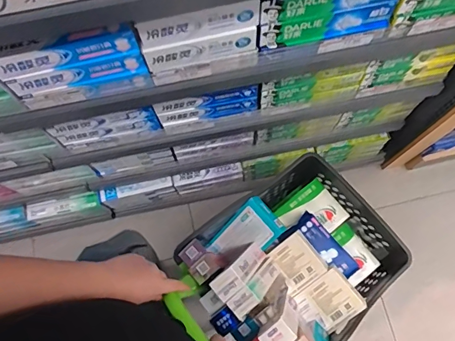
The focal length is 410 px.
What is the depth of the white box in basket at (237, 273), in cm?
84.3
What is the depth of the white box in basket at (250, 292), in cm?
83.5
